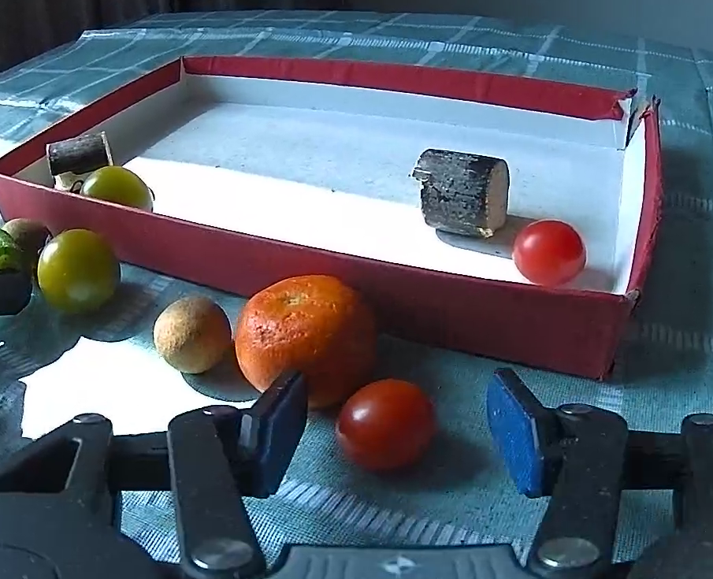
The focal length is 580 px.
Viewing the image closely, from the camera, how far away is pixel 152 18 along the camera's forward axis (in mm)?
750

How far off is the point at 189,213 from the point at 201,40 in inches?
15.08

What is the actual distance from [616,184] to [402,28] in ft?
1.201

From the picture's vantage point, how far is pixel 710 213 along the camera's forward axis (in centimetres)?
25.5

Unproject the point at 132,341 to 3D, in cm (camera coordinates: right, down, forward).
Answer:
(-8.6, 2.1, 21.6)

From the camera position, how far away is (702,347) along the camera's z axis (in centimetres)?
18.8

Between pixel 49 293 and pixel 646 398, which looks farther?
pixel 49 293

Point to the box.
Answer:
(371, 294)

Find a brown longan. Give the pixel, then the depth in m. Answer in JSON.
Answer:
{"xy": [191, 334], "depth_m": 0.189}

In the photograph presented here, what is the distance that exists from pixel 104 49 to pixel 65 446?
0.653 metres

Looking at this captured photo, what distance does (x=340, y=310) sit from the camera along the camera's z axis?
17.3cm

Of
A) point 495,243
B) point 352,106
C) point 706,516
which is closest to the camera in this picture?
point 706,516

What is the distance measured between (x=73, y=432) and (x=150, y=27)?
728 mm

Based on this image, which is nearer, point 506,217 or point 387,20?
point 506,217

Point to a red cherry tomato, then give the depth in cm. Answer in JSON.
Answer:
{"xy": [386, 424], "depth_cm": 14.8}

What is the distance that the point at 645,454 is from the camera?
0.081 metres

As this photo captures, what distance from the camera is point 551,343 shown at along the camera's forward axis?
0.179m

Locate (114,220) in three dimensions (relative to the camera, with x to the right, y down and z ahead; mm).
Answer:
(-102, -27, 233)

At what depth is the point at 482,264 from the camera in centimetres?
24.0

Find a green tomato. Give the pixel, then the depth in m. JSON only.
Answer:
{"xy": [79, 268], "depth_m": 0.216}

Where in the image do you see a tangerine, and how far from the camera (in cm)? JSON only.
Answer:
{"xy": [305, 336], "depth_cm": 16.8}

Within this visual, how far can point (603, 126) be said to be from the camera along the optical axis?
1.013ft
